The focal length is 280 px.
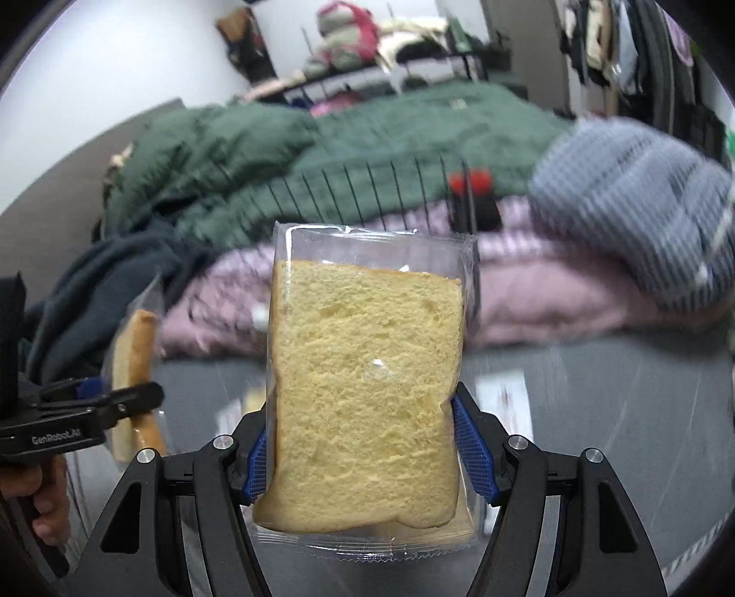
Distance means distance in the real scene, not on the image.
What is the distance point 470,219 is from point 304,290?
0.979 feet

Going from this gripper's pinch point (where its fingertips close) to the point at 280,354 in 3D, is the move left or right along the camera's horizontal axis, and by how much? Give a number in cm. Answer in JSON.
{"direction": "left", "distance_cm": 3.5}

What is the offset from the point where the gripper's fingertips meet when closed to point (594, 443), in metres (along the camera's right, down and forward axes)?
(0.218, 0.094, 0.056)

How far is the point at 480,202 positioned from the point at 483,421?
33.5 centimetres

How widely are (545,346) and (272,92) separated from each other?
6.768ft

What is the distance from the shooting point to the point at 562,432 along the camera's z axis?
208 millimetres

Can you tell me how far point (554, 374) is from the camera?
0.25 meters

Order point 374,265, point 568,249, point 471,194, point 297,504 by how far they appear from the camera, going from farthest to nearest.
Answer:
point 471,194 > point 568,249 > point 374,265 > point 297,504

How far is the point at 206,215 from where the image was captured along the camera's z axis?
24.25 inches

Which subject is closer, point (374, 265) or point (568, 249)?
point (374, 265)

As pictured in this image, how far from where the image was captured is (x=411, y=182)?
1.542 ft

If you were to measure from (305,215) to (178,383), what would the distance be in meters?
0.38

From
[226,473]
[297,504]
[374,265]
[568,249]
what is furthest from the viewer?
[568,249]

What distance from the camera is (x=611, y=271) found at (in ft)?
0.84

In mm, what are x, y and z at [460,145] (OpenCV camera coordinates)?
(218, -387, 567)

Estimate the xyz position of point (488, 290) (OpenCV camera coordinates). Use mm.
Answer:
(138, -21, 308)

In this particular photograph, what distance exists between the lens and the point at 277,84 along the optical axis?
1399 mm

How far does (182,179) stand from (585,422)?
101.1cm

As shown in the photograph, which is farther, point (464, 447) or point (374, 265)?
point (374, 265)

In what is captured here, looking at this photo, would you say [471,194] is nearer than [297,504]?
No

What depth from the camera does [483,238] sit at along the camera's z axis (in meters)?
0.34

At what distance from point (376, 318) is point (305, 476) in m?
0.07

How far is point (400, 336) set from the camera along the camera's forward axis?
11.2 cm

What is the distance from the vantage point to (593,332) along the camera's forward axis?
24.6 cm

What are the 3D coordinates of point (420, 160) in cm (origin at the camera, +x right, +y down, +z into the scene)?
(11.2, -32.5, 55.4)

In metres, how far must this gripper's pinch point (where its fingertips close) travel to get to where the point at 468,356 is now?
0.20

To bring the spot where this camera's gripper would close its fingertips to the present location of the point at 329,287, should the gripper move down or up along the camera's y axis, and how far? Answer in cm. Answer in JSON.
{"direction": "up", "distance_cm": 4.5}
